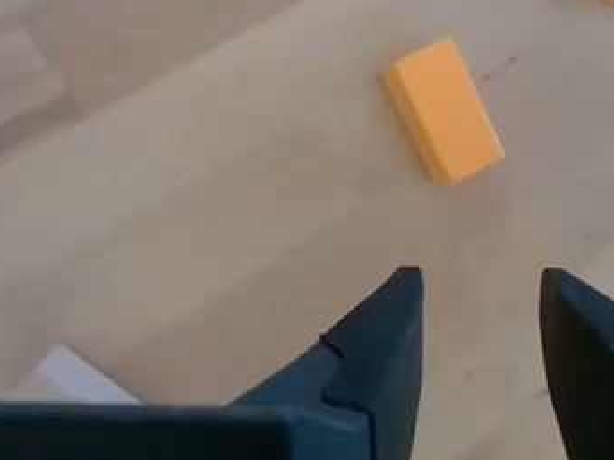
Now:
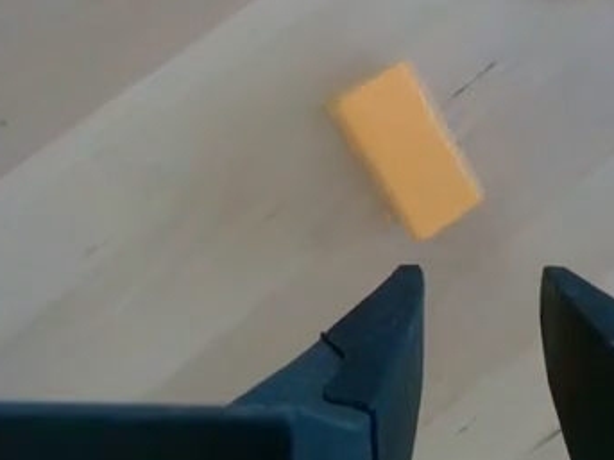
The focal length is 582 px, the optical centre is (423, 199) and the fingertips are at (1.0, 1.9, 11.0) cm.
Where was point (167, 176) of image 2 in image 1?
[246, 117]
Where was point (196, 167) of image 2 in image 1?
[270, 112]
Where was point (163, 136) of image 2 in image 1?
[248, 84]
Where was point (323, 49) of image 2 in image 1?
[383, 27]
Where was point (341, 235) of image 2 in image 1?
[381, 182]
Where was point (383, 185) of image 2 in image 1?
[424, 136]
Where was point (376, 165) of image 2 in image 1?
[421, 116]
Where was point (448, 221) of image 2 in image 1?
[476, 169]
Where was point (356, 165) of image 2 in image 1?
[400, 124]
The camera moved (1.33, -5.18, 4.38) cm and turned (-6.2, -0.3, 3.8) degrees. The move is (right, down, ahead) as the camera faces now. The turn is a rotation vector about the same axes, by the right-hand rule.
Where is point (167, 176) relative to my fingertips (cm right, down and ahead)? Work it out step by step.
Same point in image 1: (246, 117)
Lens distortion: small
Without the rotation = (246, 117) rotated by (6.2, 0.3, -3.8) degrees = (239, 64)
Disparity in y = 64 - 176 = -112 px
Pixels from centre = 64 - 199 = -135 px
Depth = (focal length · move down - pixels from centre · move ahead) / disparity = (582 · (-5.18) - (-135) · 4.38) / (-112) = (-3014.76 - (-591.3)) / (-112) = -2423.46 / (-112) = 21.6 cm
Right of the camera = (x - centre x) · depth / focal length = (167 - 423) · 21.6 / 582 = -9.5 cm
Down from the camera = (y - centre y) · depth / focal length = (176 - 199) · 21.6 / 582 = -0.9 cm
Offset = (right, down, depth) - fingertips = (-9.5, -0.9, 21.6) - (1.0, 1.9, 11.0) = (-10.5, -2.8, 10.6) cm
Would the fingertips close on that exact spot? no
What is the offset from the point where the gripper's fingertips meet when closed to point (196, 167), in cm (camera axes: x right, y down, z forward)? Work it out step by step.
Same point in image 1: (270, 112)
Lens distortion: small
Without the rotation = (270, 112) rotated by (6.2, 0.3, -3.8) degrees = (262, 57)
Disparity in y = 57 - 167 = -110 px
Pixels from centre = 57 - 199 = -142 px
Depth = (focal length · move down - pixels from centre · move ahead) / disparity = (582 · (-5.18) - (-142) · 4.38) / (-110) = (-3014.76 - (-621.96)) / (-110) = -2392.8 / (-110) = 21.8 cm
Right of the camera = (x - centre x) · depth / focal length = (196 - 423) · 21.8 / 582 = -8.5 cm
Down from the camera = (y - centre y) · depth / focal length = (167 - 199) · 21.8 / 582 = -1.2 cm
Offset = (right, down, depth) - fingertips = (-8.5, -1.2, 21.8) - (1.0, 1.9, 11.0) = (-9.5, -3.1, 10.8) cm
Would the fingertips close on that exact spot? no
